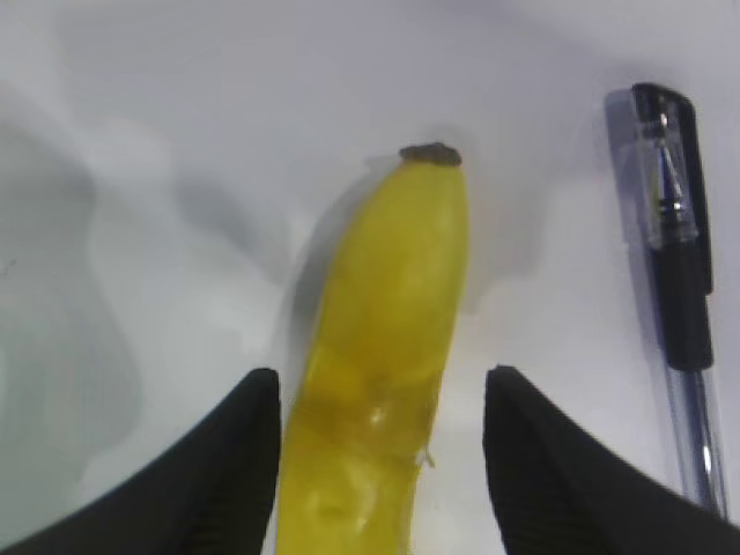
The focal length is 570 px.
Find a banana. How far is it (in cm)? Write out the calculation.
Position in the image: (387, 348)
Endpoints: (312, 343), (444, 367)
Apparent size = √((444 - 312)² + (367 - 343)²) = 134 px
Real size ≈ 3.1 cm
Distance from the camera = focal length × real size / apparent size = 570 × 3.1 / 134 = 13.2 cm
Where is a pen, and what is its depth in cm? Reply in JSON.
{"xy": [676, 301], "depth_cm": 13.6}
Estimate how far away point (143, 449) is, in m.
0.181
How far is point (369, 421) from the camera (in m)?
0.127
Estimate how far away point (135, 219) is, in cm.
16.5
